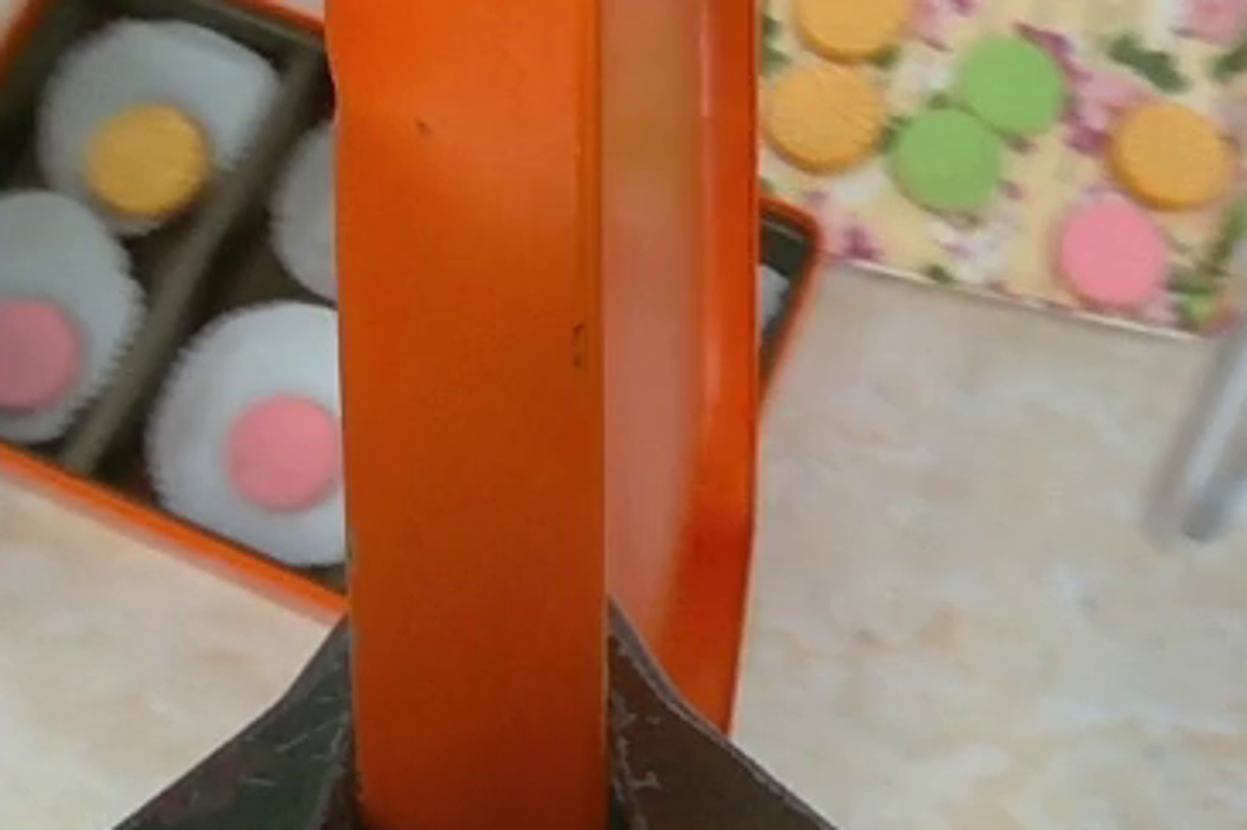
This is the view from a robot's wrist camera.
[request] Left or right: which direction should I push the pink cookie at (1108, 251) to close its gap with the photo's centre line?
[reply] Left
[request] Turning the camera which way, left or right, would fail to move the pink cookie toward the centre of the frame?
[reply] Left
